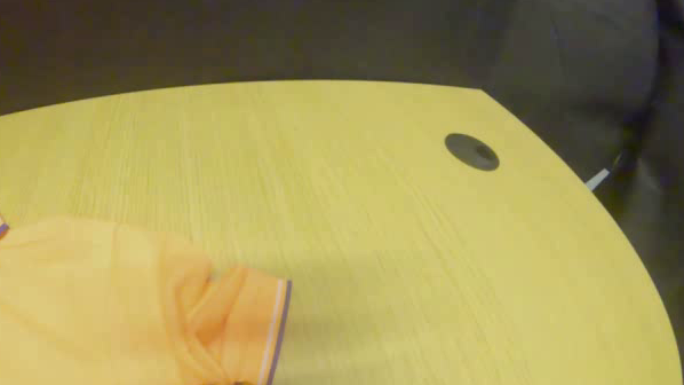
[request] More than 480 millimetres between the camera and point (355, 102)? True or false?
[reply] False
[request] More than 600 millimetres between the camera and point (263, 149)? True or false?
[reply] False
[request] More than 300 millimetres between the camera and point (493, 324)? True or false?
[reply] False
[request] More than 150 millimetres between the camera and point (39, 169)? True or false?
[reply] True
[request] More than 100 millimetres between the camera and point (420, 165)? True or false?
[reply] True
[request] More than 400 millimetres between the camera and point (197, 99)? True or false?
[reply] False
